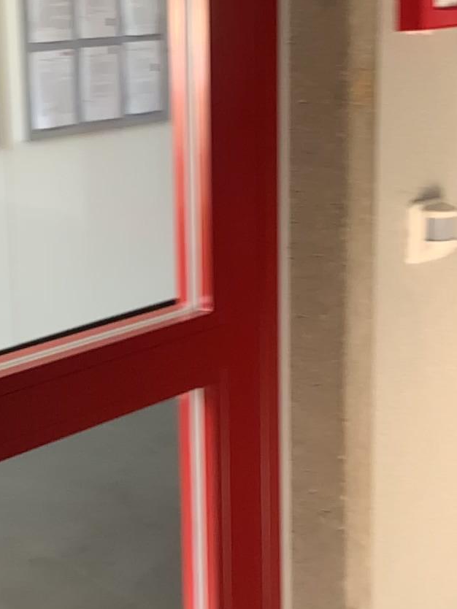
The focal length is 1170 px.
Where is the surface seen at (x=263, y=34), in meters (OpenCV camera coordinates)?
(0.04, -0.33, 1.41)

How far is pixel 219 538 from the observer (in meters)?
1.52

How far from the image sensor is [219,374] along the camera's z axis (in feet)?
4.76

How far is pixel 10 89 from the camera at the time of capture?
4393 millimetres

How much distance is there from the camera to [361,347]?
5.02 feet

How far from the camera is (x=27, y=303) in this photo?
15.4 feet

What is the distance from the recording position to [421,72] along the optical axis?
5.20ft

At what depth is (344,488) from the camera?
5.14ft

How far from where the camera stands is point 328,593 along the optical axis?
1606 millimetres

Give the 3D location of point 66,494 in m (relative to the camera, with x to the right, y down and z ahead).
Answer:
(-0.48, 0.56, 3.46)

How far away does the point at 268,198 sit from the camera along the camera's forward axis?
147 centimetres
